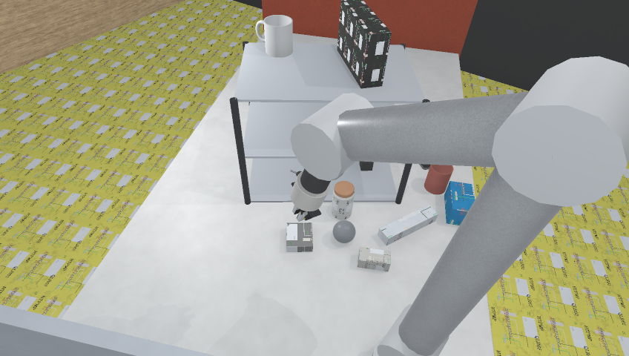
the spot at pixel x=324, y=79 depth: 1.032 meters
the box at x=458, y=202 distance to camera: 1.159 meters
measured depth of the ball at x=344, y=231: 1.080 meters
the mug at x=437, y=179 camera depth: 1.231 meters
depth of the spot at pixel x=492, y=105: 0.398 meters
depth of the spot at pixel x=94, y=219: 2.204 meters
